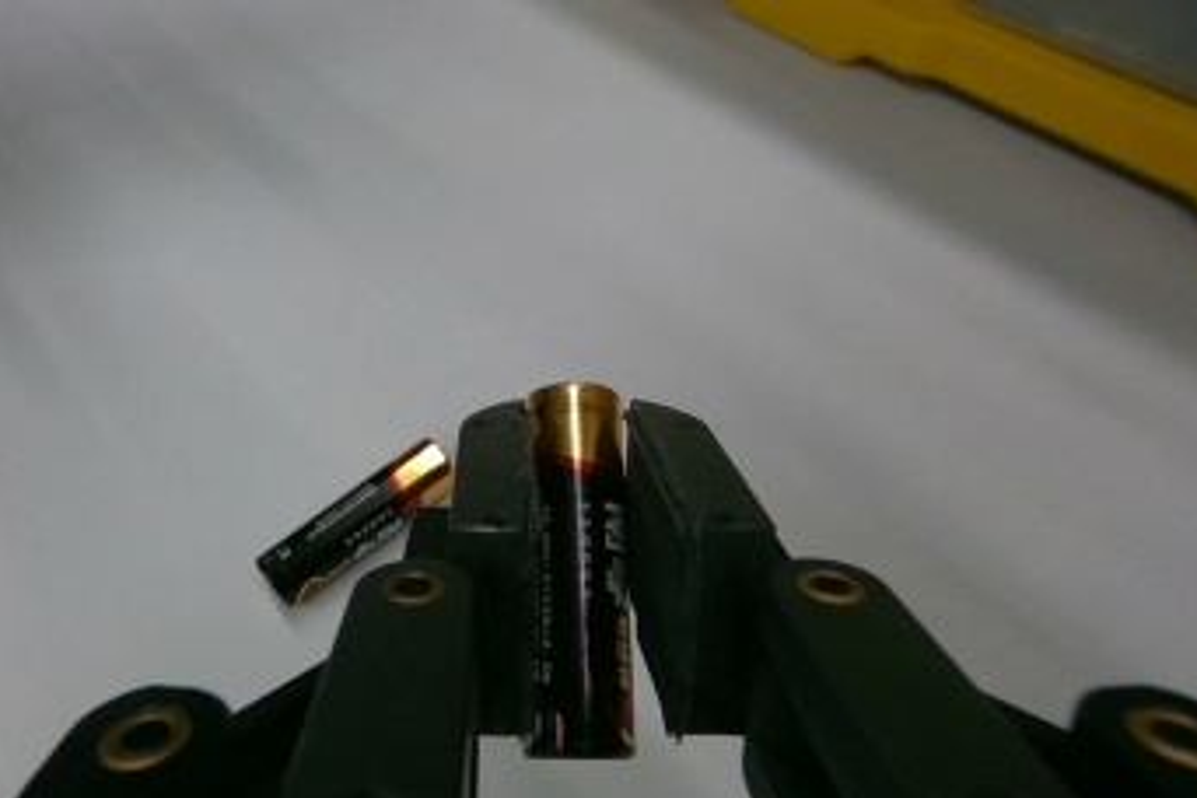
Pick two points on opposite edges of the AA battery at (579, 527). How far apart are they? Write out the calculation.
Actual size ≈ 5.0 cm
Edges: (579, 383), (579, 754)
Size in pixels = 754 - 383 = 371 px
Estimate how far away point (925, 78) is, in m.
0.25
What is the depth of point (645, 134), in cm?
25.0
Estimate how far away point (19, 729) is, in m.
0.17
